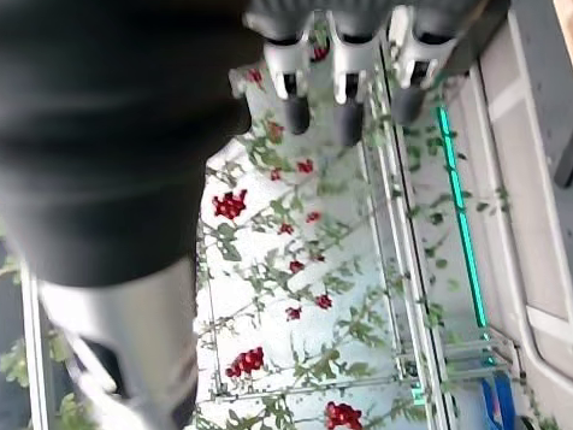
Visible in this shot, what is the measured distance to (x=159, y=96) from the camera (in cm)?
5.8

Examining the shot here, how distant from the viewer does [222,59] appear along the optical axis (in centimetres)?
6.3

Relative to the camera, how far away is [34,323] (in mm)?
902

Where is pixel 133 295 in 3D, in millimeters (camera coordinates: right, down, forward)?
(-31, 16, 76)

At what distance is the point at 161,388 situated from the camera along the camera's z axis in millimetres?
93

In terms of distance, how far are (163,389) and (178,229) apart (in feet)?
0.149

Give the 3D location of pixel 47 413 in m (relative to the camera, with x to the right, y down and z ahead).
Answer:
(-0.559, 0.466, 0.892)

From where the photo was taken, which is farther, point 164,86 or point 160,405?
point 160,405

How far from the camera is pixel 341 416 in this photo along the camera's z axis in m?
0.963

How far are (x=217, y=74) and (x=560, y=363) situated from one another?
5.682 feet

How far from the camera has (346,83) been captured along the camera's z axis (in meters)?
0.161

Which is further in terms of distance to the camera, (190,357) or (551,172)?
(551,172)

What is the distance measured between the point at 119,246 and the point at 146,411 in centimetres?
5.2

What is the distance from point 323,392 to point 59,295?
1.018m

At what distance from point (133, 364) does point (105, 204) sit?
0.140ft

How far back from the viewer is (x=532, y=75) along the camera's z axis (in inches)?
23.22

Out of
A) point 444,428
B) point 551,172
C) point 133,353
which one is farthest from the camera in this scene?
point 444,428

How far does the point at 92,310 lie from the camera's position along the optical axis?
7.6 cm

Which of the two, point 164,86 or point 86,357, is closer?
point 164,86

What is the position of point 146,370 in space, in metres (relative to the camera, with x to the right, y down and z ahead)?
(-0.033, 0.036, 0.088)

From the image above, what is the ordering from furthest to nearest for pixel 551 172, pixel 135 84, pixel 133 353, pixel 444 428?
pixel 444 428
pixel 551 172
pixel 133 353
pixel 135 84

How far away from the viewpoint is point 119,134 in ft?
0.189
